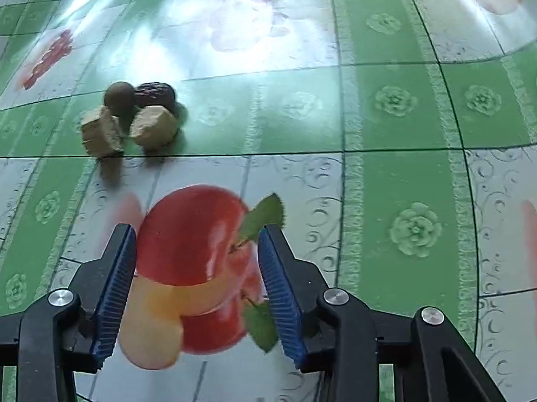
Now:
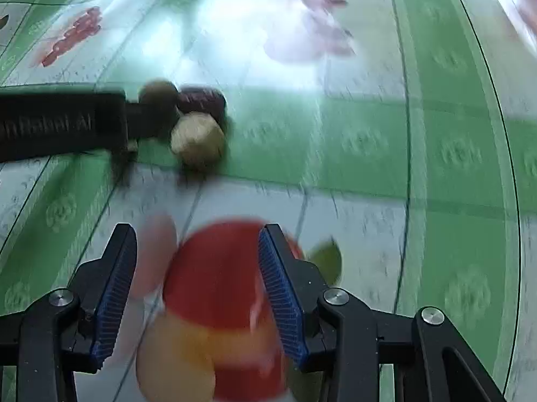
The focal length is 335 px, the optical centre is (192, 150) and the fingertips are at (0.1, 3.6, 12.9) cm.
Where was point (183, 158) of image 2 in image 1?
[142, 144]
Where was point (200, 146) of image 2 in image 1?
[154, 131]
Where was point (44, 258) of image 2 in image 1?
[36, 249]
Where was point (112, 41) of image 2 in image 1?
[83, 58]
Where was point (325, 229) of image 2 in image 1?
[267, 187]
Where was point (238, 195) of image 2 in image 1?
[191, 169]
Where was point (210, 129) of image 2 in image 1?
[162, 116]
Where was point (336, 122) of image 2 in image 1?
[275, 94]
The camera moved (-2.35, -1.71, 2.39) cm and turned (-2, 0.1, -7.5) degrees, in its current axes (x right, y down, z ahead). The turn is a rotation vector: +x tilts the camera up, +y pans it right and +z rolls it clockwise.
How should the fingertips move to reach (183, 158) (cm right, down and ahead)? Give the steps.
Match in image 1: (142, 144)
Lens distortion: small
Without the rotation = (142, 144) rotated by (2, -0.1, 7.5) degrees = (143, 126)
Parallax in x = 143 − 183 = -40 px
Pixels from centre = 143 − 192 = -49 px
Depth = (focal length × move right − pixels from centre × move ahead) / parallax = (335 × (-2.35) − (-49) × 2.39) / (-40) = (-787.25 − (-117.11)) / (-40) = -670.14 / (-40) = 16.8 cm
Right of the camera = (x − centre x) × depth / focal length = (183 − 192) × 16.8 / 335 = -0.5 cm
Down from the camera = (y − centre y) × depth / focal length = (158 − 150) × 16.8 / 335 = 0.4 cm
Offset = (right, down, depth) − fingertips = (-0.5, 0.4, 16.8) − (0.1, 3.6, 12.9) = (-0.6, -3.2, 3.9) cm
Is that point where the fingertips would close? no
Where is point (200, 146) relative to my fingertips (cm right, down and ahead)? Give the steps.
Match in image 1: (154, 131)
Lens distortion: small
Without the rotation = (154, 131) rotated by (2, -0.1, 7.5) degrees = (157, 114)
Parallax in x = 157 − 200 = -43 px
Pixels from centre = 157 − 192 = -35 px
Depth = (focal length × move right − pixels from centre × move ahead) / parallax = (335 × (-2.35) − (-35) × 2.39) / (-43) = (-787.25 − (-83.65)) / (-43) = -703.6 / (-43) = 16.4 cm
Right of the camera = (x − centre x) × depth / focal length = (200 − 192) × 16.4 / 335 = 0.4 cm
Down from the camera = (y − centre y) × depth / focal length = (146 − 150) × 16.4 / 335 = -0.2 cm
Offset = (right, down, depth) − fingertips = (0.4, -0.2, 16.4) − (0.1, 3.6, 12.9) = (0.3, -3.8, 3.5) cm
Is that point where the fingertips would close? no
